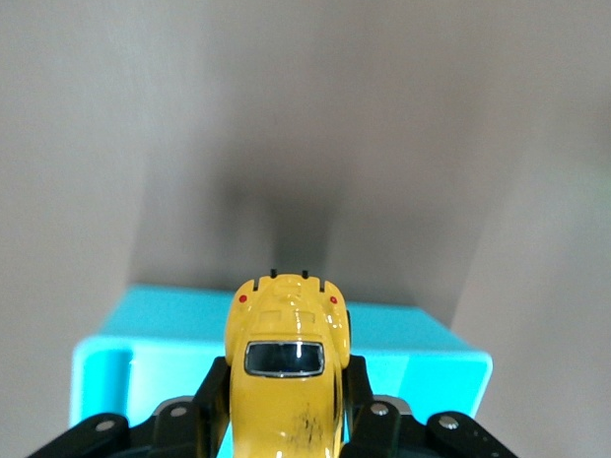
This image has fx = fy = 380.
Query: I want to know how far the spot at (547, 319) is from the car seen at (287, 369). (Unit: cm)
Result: 45.2 centimetres
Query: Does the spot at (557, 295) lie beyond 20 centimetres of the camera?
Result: yes
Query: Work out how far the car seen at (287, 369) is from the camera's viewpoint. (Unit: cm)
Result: 12.5 centimetres
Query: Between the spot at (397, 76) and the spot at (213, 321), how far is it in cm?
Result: 25.1 centimetres
